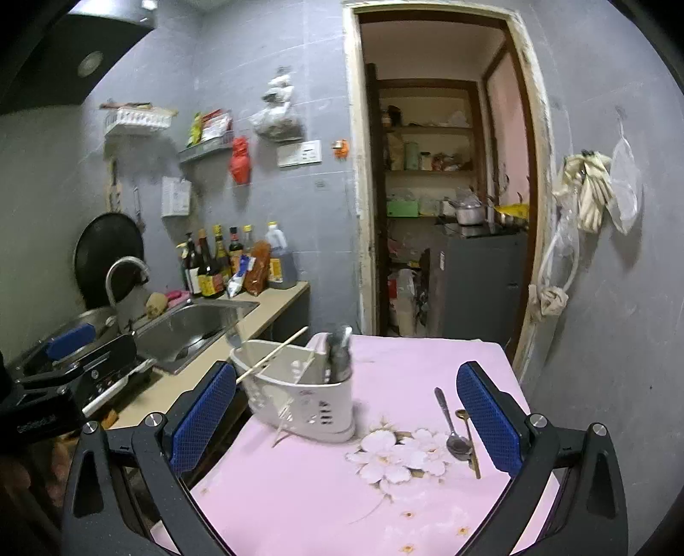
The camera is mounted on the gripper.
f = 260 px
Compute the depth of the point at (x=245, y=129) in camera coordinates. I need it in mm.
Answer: That's 882 millimetres.
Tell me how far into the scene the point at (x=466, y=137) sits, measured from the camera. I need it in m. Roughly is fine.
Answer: Around 1.78 metres.
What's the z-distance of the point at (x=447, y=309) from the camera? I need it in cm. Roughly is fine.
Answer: About 133 centimetres from the camera.
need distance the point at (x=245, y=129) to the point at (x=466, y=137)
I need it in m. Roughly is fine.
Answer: That's roughly 1.82 metres.
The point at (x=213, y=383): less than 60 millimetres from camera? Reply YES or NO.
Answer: NO
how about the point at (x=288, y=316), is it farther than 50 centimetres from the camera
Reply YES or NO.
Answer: YES
